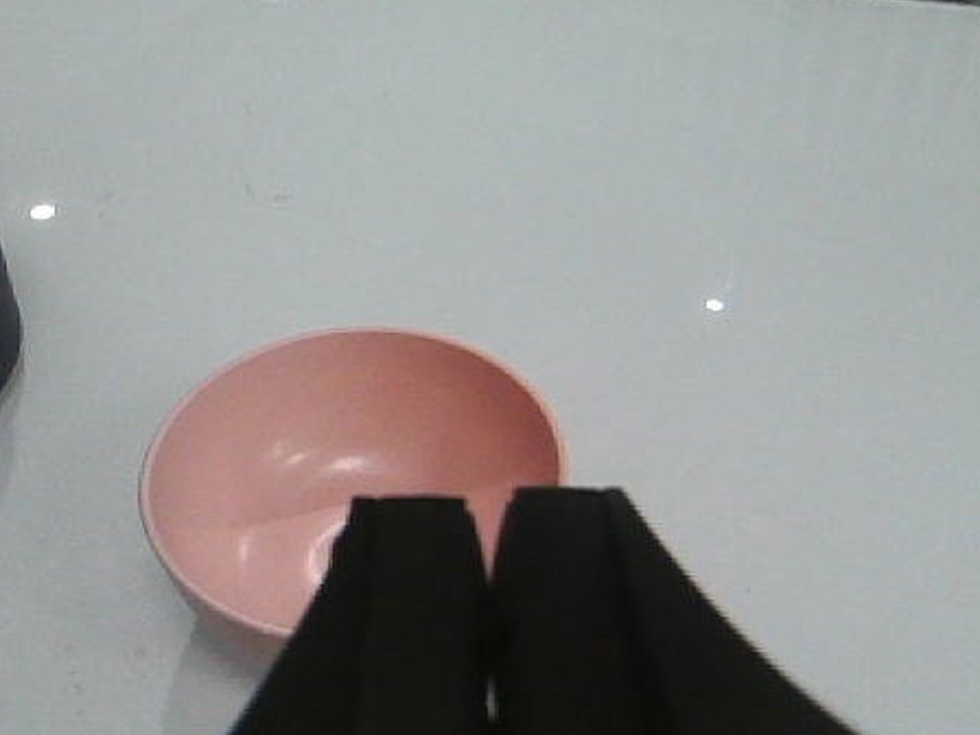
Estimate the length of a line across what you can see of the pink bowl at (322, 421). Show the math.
Actual span ≈ 13.3 cm
Edge pixels: (149, 536), (534, 398)
Apparent span = √((534 - 149)² + (536 - 398)²) = 409 px
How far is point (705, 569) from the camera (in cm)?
38.5
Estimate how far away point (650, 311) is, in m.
0.507
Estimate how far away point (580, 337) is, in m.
0.490
